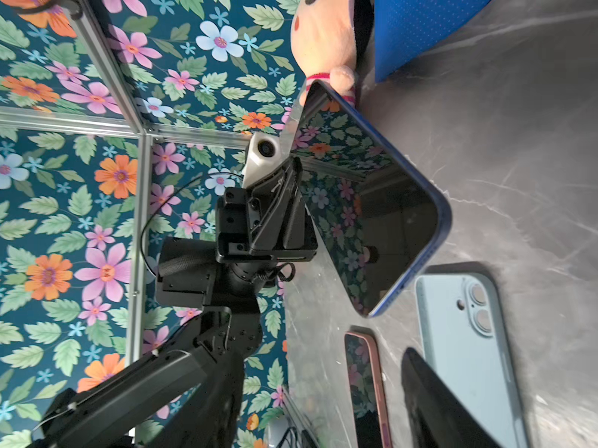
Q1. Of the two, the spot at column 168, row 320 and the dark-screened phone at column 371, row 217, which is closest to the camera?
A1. the dark-screened phone at column 371, row 217

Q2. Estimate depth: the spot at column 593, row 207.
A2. 119 millimetres

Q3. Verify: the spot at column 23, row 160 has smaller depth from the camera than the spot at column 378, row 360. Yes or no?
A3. no

